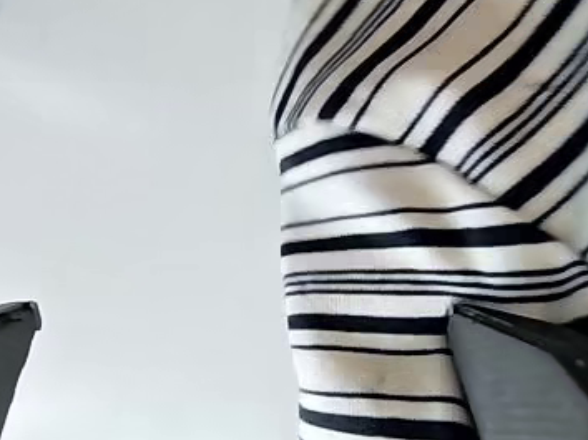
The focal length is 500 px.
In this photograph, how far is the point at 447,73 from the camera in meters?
0.097

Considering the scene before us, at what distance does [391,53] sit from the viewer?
0.348 ft

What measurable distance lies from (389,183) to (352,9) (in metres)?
0.039

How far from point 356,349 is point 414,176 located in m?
0.037

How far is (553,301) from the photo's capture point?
0.086 meters

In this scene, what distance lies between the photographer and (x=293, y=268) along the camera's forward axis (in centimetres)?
11.8

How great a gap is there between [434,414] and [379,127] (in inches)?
2.28

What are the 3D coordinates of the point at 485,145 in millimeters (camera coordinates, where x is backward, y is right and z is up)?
(-92, 33, 12)

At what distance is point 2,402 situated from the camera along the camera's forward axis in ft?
0.262

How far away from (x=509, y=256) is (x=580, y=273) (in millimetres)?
11

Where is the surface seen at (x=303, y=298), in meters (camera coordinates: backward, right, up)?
(-0.115, 0.002, -0.018)

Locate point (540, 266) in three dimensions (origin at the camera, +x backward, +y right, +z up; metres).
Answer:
(-0.087, 0.041, -0.008)

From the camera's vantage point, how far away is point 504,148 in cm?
9.0

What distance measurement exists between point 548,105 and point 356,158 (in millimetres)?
36

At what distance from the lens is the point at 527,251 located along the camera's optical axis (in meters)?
0.088

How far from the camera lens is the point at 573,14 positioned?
84 millimetres

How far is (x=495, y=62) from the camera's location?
0.302 ft
